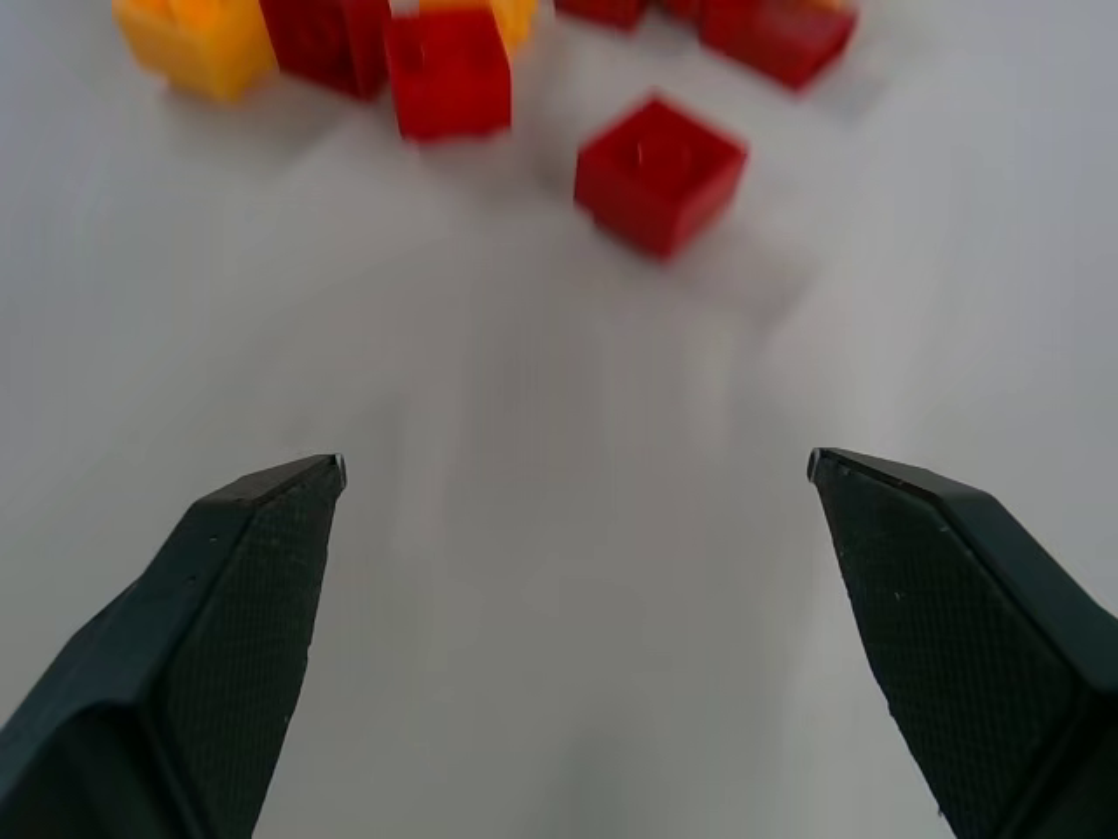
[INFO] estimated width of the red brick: 40 mm
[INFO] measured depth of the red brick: 182 mm
